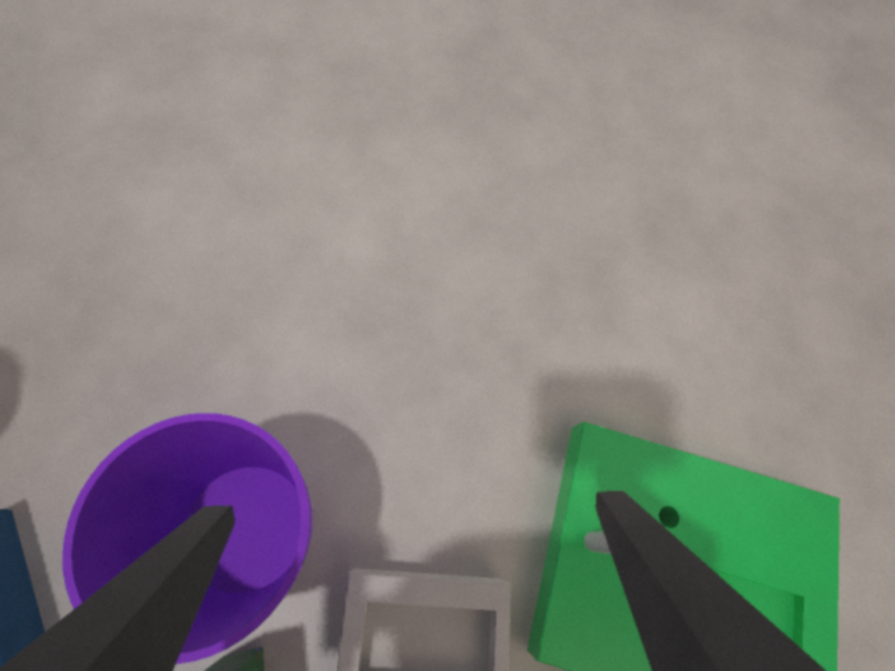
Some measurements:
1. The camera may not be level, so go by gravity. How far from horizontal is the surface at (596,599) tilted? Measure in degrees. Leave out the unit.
0
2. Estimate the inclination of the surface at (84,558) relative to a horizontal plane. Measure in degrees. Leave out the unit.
85
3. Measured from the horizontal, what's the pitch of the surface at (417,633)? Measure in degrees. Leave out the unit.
0
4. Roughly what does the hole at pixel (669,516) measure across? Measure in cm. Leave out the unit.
0.9
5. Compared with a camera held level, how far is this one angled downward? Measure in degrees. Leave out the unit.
70
